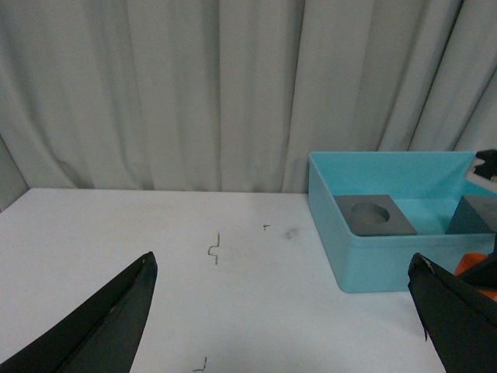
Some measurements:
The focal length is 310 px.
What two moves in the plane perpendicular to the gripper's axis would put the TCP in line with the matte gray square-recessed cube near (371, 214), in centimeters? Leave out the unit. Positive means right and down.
+16.5, +17.7
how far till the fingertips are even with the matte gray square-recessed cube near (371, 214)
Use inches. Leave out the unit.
11.2
